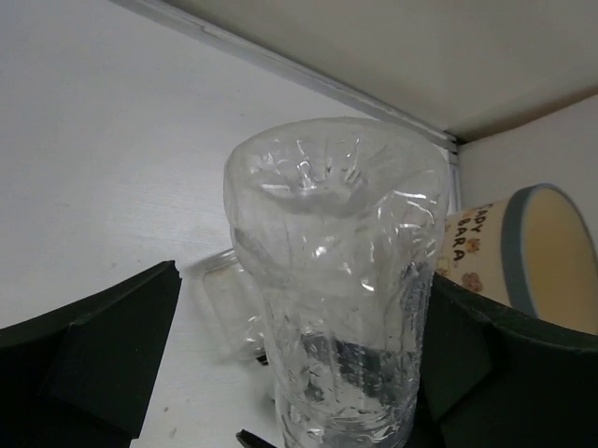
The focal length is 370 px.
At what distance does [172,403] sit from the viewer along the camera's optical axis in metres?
0.418

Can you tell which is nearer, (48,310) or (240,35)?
(48,310)

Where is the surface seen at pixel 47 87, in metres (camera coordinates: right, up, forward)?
(-0.285, 0.159, 0.405)

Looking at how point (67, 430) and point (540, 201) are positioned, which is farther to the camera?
point (540, 201)

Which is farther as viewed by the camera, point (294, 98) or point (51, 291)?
point (294, 98)

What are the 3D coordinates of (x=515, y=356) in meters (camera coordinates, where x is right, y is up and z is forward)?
(0.041, -0.024, 0.069)

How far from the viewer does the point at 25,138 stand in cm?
38.5

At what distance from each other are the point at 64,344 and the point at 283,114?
21.54 inches

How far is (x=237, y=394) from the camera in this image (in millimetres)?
461

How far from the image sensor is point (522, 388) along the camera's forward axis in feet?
0.221

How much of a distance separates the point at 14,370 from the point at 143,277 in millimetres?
58

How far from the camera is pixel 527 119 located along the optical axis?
79.9 cm

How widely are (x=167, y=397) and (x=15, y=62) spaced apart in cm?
40.6

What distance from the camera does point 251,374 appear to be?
47.7 cm

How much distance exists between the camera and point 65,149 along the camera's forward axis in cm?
40.4

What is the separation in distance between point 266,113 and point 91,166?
26.3cm

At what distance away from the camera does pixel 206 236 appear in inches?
18.73
